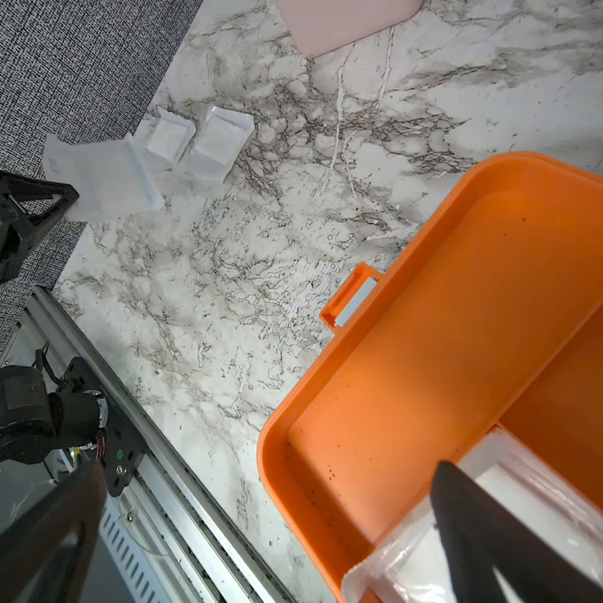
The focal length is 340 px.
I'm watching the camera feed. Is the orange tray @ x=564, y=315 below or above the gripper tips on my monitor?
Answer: above
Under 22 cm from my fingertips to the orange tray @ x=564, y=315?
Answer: yes
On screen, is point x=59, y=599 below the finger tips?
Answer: yes
